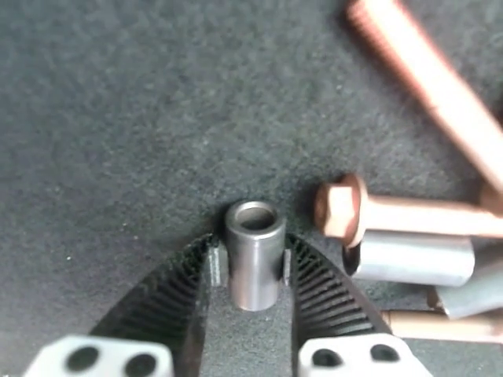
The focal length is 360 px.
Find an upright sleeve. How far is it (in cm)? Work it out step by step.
Pixel: (253, 262)
Edge pixels: (227, 257), (289, 252)
Size in the image = sqrt((289 - 227)^2 + (257 - 252)^2) = 62 px
True size ≈ 2.1 cm
Depth = focal length * true size / size in the image = 360 * 2.1 / 62 = 12.2 cm
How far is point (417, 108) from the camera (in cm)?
9.9
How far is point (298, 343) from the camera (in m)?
0.082
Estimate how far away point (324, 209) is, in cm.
10.9
